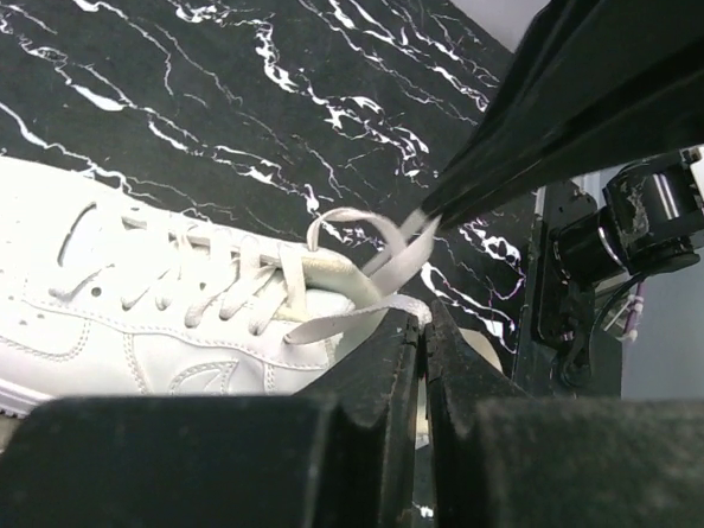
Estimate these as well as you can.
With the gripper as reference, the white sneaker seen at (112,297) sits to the left.
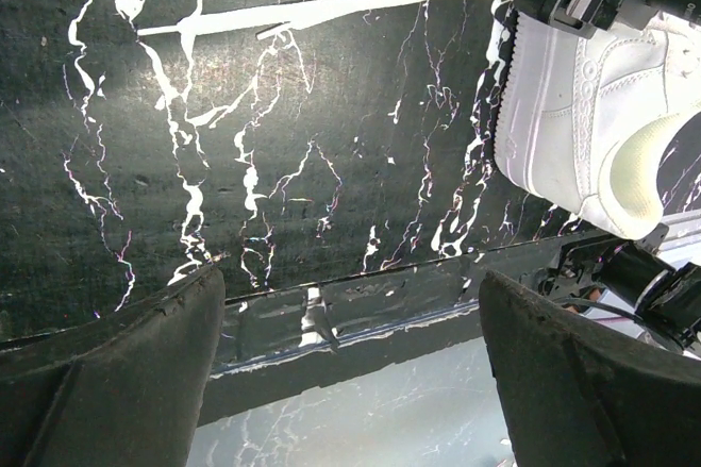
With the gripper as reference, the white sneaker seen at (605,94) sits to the right.
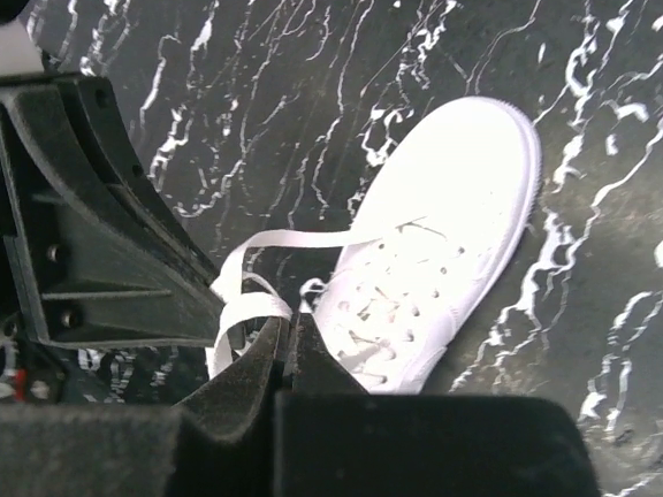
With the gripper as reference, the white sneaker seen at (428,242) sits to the right.
